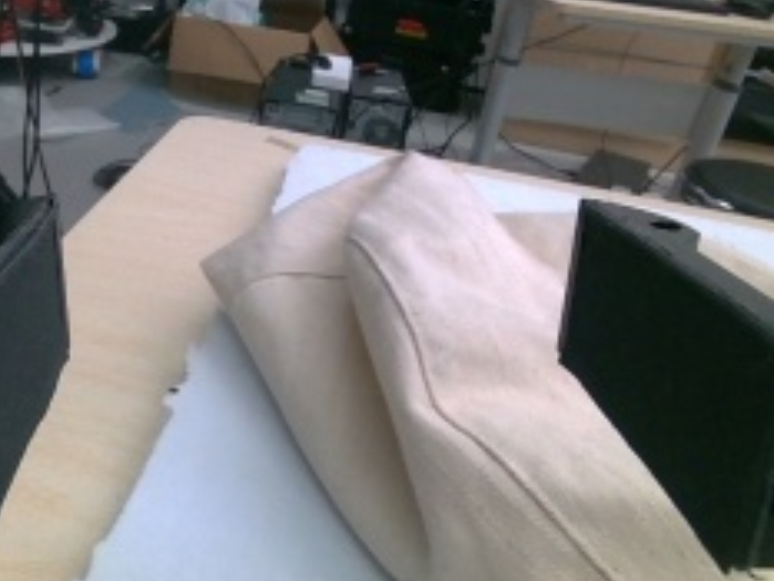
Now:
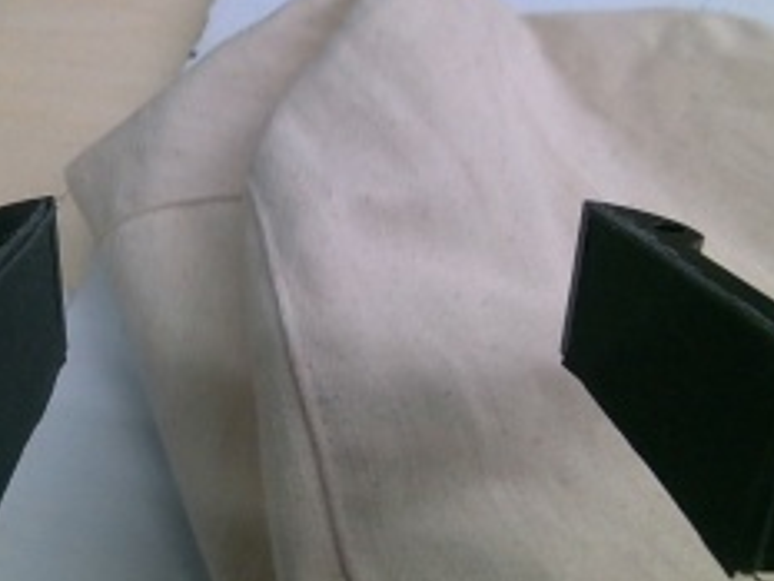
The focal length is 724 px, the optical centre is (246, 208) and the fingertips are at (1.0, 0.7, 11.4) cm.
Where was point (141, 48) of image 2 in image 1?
[216, 234]
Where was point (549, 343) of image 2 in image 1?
[546, 344]
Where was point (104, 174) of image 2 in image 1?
[234, 259]
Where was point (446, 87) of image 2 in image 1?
[457, 208]
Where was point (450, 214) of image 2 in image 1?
[468, 263]
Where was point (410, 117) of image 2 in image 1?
[439, 217]
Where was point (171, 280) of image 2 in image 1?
[288, 309]
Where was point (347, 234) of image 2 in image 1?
[414, 255]
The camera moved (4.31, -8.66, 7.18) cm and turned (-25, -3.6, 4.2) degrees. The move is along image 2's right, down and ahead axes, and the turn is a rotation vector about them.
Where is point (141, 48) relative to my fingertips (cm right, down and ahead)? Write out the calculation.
In image 1: (216, 234)
Lens distortion: small
Corrected for the turn = (216, 234) rotated by (25, 3.6, -4.2) degrees = (251, -98)
Parallax in y = -98 - 48 = -146 px
Pixels from centre = -98 - 208 = -306 px
Depth = (focal length · move down - pixels from centre · move ahead) / parallax = (724 · (-8.66) - (-306) · 7.18) / (-146) = (-6269.84 - (-2197.08)) / (-146) = -4072.76 / (-146) = 27.9 cm
Right of the camera = (x - centre x) · depth / focal length = (141 - 246) · 27.9 / 724 = -4.0 cm
Down from the camera = (y - centre y) · depth / focal length = (48 - 208) · 27.9 / 724 = -6.2 cm
Offset = (right, down, depth) - fingertips = (-4.0, -6.2, 27.9) - (1.0, 0.7, 11.4) = (-5.0, -6.9, 16.5) cm
Is that point where the fingertips would close? no
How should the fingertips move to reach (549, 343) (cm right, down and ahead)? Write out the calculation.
In image 1: (546, 344)
Lens distortion: small
Corrected for the turn = (546, 344) rotated by (25, 3.6, -4.2) degrees = (606, -4)
Parallax in y = -4 - 343 = -347 px
Pixels from centre = -4 - 208 = -212 px
Depth = (focal length · move down - pixels from centre · move ahead) / parallax = (724 · (-8.66) - (-212) · 7.18) / (-347) = (-6269.84 - (-1522.16)) / (-347) = -4747.68 / (-347) = 13.7 cm
Right of the camera = (x - centre x) · depth / focal length = (549 - 246) · 13.7 / 724 = 5.7 cm
Down from the camera = (y - centre y) · depth / focal length = (343 - 208) · 13.7 / 724 = 2.6 cm
Offset = (right, down, depth) - fingertips = (5.7, 2.6, 13.7) - (1.0, 0.7, 11.4) = (4.7, 1.9, 2.3) cm
Is that point where the fingertips would close? no
